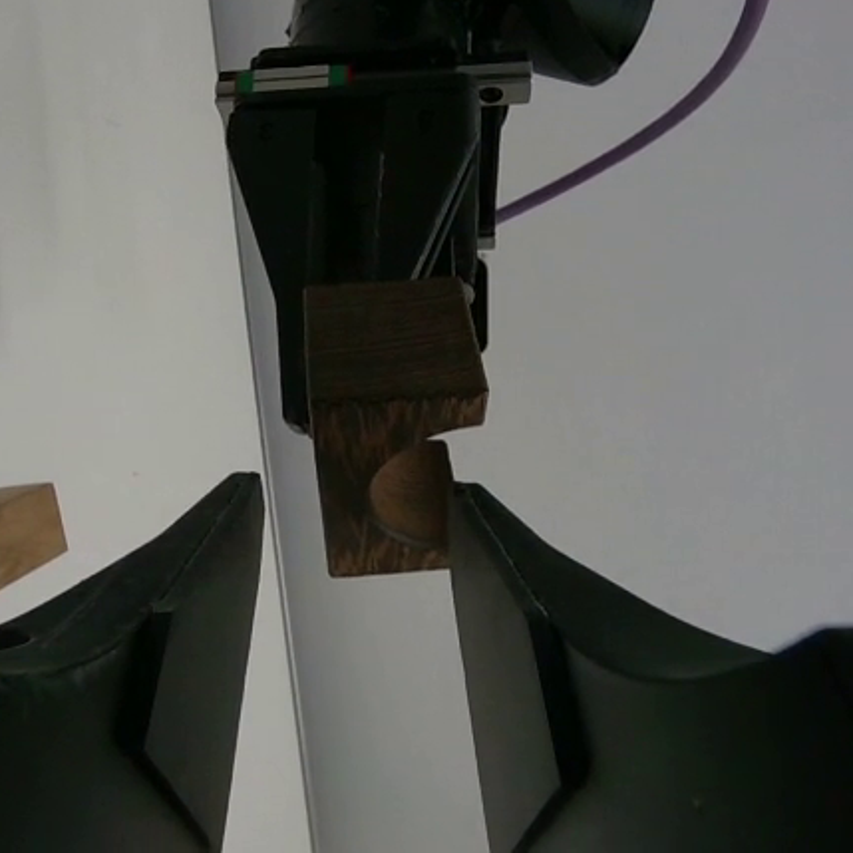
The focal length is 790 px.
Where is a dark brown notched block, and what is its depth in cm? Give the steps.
Position in the image: (394, 354)
Opposite edges: (311, 432), (481, 421)
Apparent size = √((481 - 311)² + (432 - 421)²) = 170 px
Actual size ≈ 2.9 cm
Depth = focal length × actual size / apparent size = 790 × 2.9 / 170 = 13.5 cm
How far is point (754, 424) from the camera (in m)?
0.659
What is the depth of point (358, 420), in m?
0.133
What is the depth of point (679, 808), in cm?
4.9
